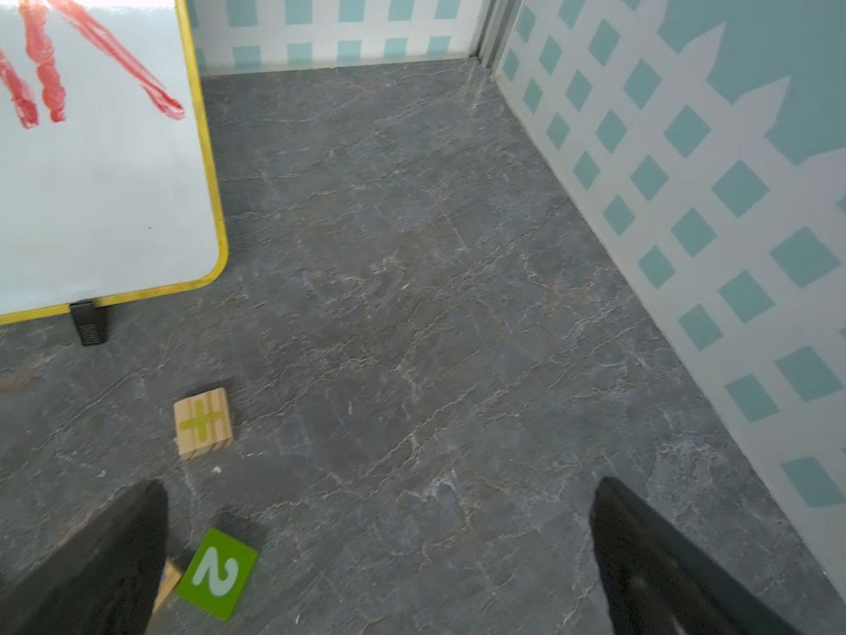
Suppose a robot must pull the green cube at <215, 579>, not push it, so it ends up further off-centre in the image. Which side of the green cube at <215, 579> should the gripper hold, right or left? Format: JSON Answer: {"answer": "left"}
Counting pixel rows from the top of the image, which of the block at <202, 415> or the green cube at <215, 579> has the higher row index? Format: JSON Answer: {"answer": "the green cube"}
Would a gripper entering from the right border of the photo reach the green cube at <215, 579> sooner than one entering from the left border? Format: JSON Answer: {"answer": "no"}
